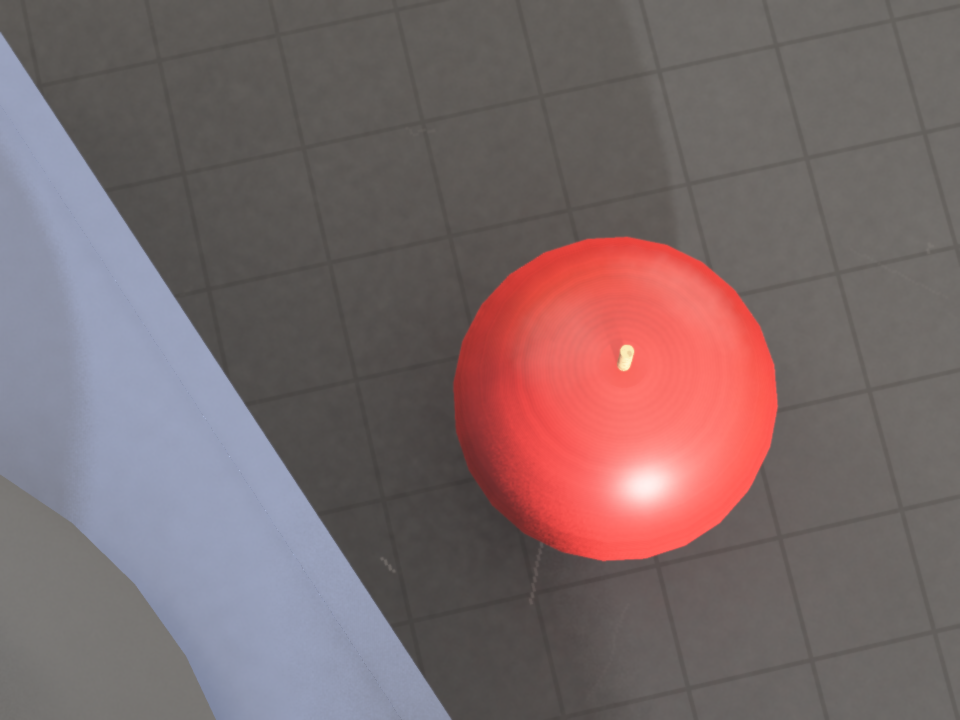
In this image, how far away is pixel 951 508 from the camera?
56.8 cm

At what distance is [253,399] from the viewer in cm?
57.1

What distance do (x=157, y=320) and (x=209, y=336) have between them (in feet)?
0.514

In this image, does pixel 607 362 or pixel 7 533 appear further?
pixel 607 362

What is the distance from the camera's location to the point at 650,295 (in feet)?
1.706

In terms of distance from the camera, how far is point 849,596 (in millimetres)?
563

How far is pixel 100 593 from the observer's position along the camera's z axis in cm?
38.8

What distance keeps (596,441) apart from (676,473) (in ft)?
0.054

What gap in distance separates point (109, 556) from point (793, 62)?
9.29 inches

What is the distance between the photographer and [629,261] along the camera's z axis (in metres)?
0.526

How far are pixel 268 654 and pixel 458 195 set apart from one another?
194 mm

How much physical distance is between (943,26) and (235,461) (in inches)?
9.48

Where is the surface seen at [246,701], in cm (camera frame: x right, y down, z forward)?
(-3.4, 5.0, 40.5)

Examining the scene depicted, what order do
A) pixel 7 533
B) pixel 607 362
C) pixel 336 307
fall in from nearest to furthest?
1. pixel 7 533
2. pixel 607 362
3. pixel 336 307

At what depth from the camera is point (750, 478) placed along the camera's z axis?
53.2 centimetres

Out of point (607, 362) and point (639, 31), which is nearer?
point (607, 362)

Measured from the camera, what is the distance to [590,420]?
1.683ft

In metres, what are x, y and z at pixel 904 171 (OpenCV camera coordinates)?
(0.090, -0.040, 0.584)

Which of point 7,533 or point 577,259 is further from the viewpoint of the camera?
point 577,259

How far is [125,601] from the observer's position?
38.7 cm

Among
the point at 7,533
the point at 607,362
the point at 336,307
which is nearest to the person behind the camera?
the point at 7,533

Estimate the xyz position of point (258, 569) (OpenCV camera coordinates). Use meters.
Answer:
(-0.033, 0.031, 0.410)

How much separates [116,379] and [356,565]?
0.155 meters
